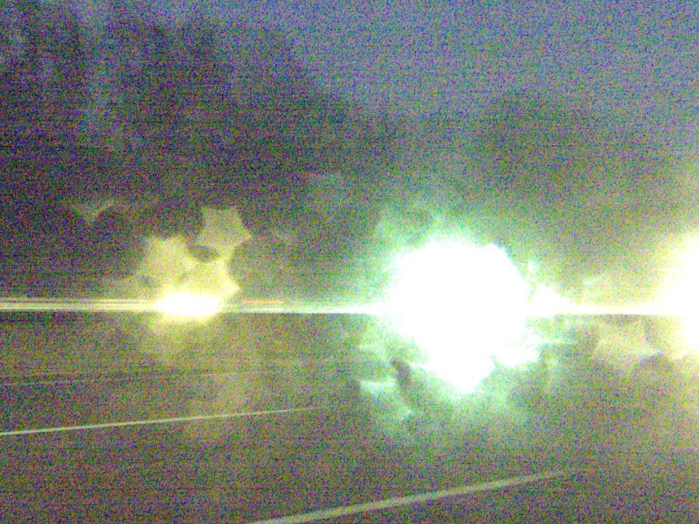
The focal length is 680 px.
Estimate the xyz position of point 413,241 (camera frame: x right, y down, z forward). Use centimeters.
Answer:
(509, -159, 5722)

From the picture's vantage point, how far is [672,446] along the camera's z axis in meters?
7.10

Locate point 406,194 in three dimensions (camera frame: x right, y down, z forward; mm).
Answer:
(5096, -5951, 64465)

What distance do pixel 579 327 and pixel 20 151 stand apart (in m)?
36.6

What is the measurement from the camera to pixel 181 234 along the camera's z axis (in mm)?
44727

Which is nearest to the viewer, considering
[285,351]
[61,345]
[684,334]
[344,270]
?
[61,345]

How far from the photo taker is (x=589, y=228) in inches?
2222

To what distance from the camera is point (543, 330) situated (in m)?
20.1

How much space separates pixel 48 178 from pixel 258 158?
16.3 metres

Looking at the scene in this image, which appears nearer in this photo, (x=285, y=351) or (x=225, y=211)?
(x=285, y=351)

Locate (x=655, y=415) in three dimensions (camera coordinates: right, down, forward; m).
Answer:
(3.78, 1.85, 8.90)

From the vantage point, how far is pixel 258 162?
5333 cm

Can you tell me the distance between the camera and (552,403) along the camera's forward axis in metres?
9.88

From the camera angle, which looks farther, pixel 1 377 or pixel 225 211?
pixel 225 211

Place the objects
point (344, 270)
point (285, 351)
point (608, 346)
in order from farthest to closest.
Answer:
point (344, 270), point (608, 346), point (285, 351)

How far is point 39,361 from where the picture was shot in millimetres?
11663

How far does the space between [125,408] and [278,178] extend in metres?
45.7

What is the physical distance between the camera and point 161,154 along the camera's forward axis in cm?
5820

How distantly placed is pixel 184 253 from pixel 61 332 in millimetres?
34693

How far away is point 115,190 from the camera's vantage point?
44.2 meters

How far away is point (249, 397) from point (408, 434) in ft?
8.71

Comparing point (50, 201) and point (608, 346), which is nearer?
point (608, 346)

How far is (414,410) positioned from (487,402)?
134 cm
